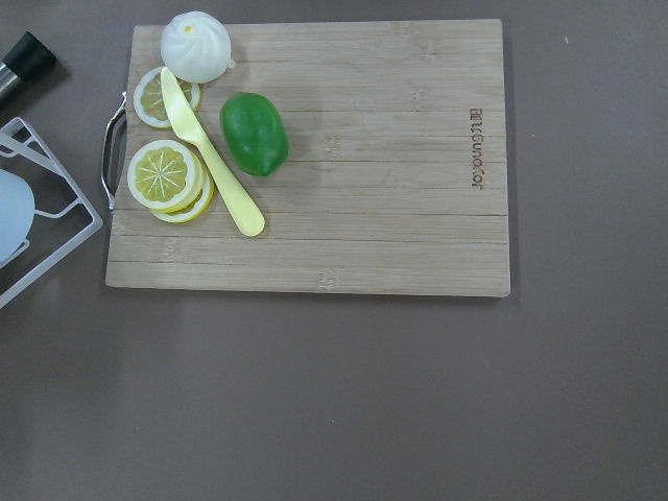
Operator: Which is nearer to the camera, would you say: the surface at [4, 206] or the surface at [625, 314]?
Robot: the surface at [4, 206]
Operator: How far is the surface at [530, 51] from me, looking through this camera?
Robot: about 0.428 metres
Operator: camera to the surface at [332, 392] distance pls
Robot: about 0.391 metres
Operator: From the viewpoint of this shot, is the surface at [453, 200] under 0.2 metres away? Return a boolean.
Robot: false
Operator: Tell me the distance from the viewpoint to the surface at [538, 247].
Robot: about 0.399 metres
Operator: Using depth, how far is the surface at [281, 223] from the surface at [530, 51]?
Robot: about 0.267 metres
